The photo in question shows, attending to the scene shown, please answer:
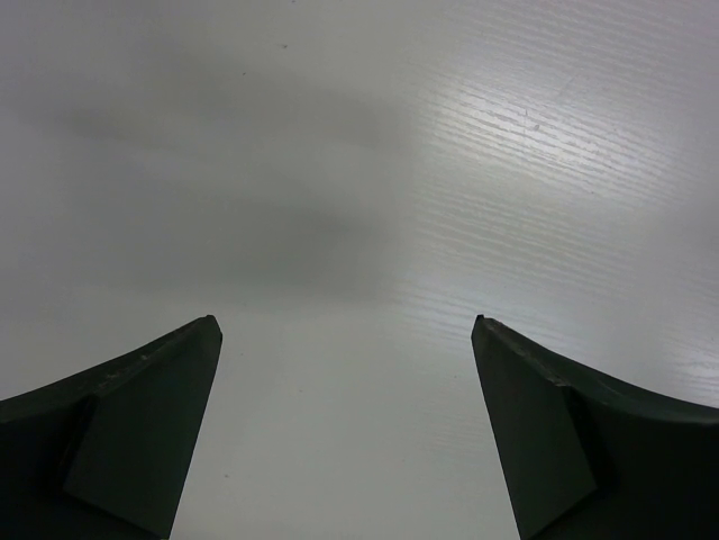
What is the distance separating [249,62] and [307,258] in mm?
94

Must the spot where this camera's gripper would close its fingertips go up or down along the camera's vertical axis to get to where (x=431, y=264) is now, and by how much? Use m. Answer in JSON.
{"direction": "up", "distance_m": 0.021}

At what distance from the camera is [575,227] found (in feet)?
0.723

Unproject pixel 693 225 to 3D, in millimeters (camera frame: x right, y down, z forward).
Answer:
(167, -23, 220)

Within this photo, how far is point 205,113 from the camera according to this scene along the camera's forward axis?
198 mm

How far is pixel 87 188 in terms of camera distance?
211 millimetres

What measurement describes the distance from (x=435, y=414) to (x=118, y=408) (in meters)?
0.210

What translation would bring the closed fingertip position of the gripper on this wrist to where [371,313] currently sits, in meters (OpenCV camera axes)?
(0.011, 0.005, 0.090)

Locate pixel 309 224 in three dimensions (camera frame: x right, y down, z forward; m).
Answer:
(-0.027, -0.023, 0.219)

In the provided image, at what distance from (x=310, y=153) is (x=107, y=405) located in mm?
148

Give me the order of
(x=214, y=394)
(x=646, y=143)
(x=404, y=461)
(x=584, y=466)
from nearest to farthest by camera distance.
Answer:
(x=584, y=466), (x=646, y=143), (x=214, y=394), (x=404, y=461)

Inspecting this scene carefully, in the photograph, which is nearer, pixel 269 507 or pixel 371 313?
pixel 371 313

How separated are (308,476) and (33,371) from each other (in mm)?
177

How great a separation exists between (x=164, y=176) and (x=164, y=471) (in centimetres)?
14.7

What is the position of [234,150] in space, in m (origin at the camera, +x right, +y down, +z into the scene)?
(-0.060, -0.056, 0.205)

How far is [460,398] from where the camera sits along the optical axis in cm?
26.2

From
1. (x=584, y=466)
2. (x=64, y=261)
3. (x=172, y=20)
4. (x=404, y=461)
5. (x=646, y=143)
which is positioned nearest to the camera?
(x=584, y=466)

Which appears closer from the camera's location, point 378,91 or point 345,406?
point 378,91

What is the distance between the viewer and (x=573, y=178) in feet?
0.690

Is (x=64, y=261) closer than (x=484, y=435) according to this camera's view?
Yes

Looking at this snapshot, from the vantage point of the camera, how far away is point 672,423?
53 mm

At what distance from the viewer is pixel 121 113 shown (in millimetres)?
198

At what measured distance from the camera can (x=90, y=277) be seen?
0.756 ft

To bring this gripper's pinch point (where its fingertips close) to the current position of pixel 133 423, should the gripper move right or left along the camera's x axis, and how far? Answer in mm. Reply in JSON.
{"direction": "left", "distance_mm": 42}

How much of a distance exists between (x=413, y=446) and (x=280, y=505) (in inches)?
4.07

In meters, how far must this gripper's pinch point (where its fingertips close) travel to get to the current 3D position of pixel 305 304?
0.091

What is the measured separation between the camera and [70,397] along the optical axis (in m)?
0.080
